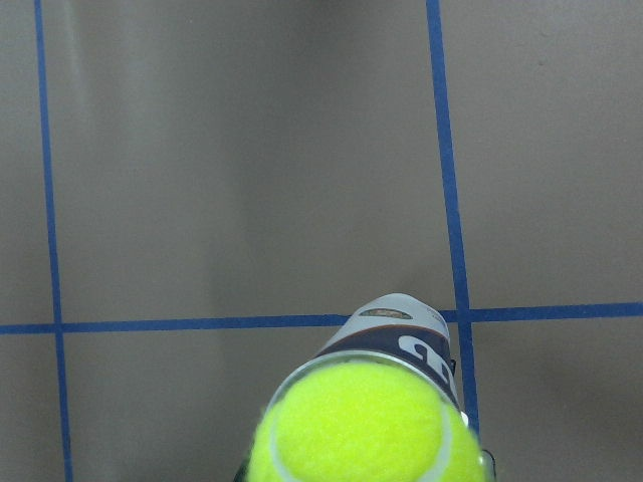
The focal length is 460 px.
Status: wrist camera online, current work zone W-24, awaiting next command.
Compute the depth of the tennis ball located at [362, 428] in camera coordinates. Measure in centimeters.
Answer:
approximately 14 centimeters
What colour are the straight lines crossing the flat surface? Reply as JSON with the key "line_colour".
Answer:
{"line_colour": "blue"}
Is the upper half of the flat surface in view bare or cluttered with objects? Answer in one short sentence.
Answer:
The upper half of the surface is bare.
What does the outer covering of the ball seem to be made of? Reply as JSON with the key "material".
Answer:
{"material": "fuzzy felt"}
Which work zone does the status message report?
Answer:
Work zone W-24
